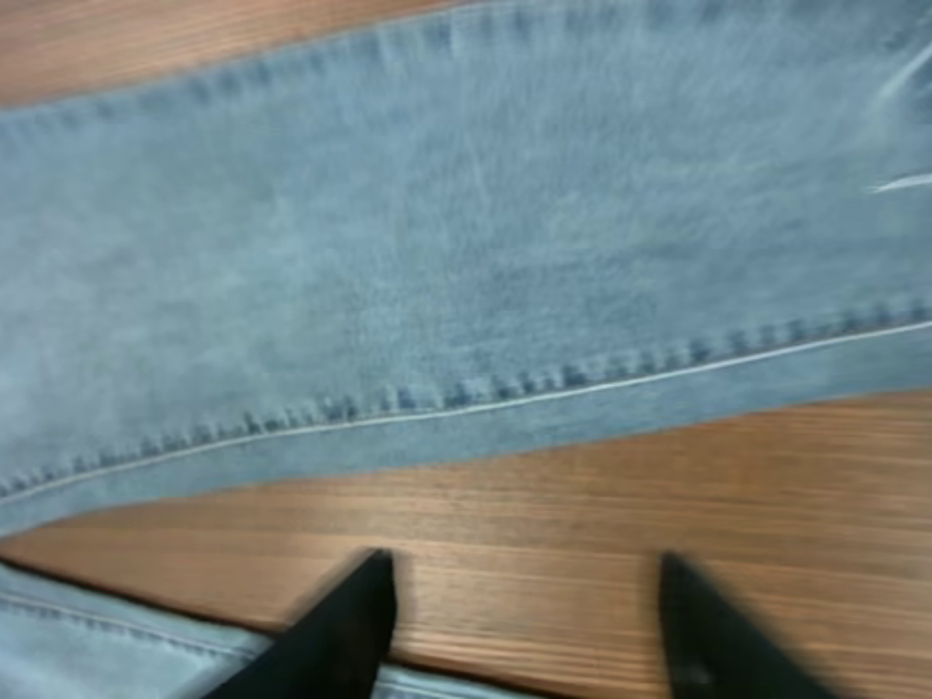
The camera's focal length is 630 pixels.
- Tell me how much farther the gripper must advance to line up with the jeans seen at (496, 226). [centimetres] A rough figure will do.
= 16
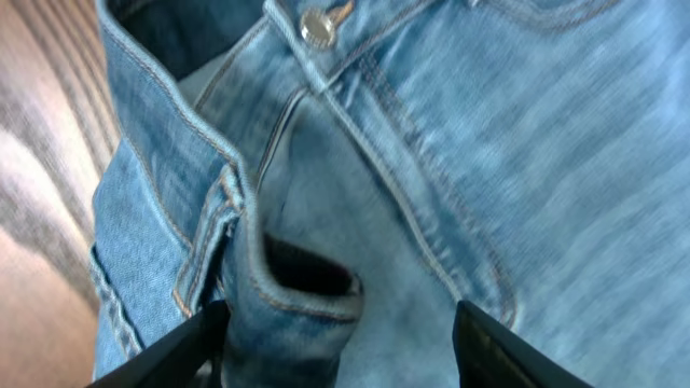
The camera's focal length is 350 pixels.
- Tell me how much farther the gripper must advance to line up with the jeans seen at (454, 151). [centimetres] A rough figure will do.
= 9
